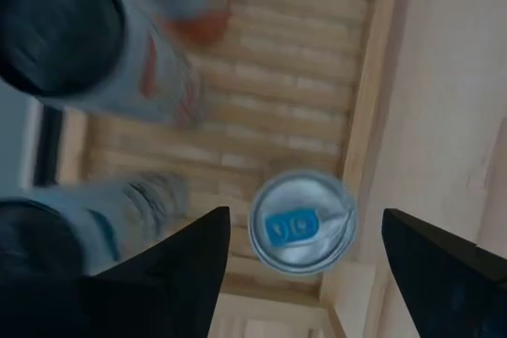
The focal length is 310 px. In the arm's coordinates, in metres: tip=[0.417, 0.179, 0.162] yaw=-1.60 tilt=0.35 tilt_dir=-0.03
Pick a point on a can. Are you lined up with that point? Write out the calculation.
Can: pixel (304, 207)
Spot straight below the gripper: (308, 212)
Gap right in the picture ≈ -0.002 m
Gap up in the picture ≈ 0.002 m
Picture right, in the arm's axes = (cos(yaw), sin(yaw)) = (cos(-1.60), sin(-1.60)) = (-0.029, -1.000)
Picture up, in the arm's axes = (-sin(yaw), cos(yaw)) = (1.000, -0.029)
Move = gap right × picture right + gap up × picture up = -0.002 × (-0.029, -1.000) + 0.002 × (1.000, -0.029) = (0.002, 0.002) m
Goal = tip + move = (0.417, 0.179) + (0.002, 0.002) = (0.419, 0.181) m
Distance to move = √(0.002² + 0.002²) = 0.003 m
Lined up (within 0.02 m)? 0.003 < 0.02, so yes
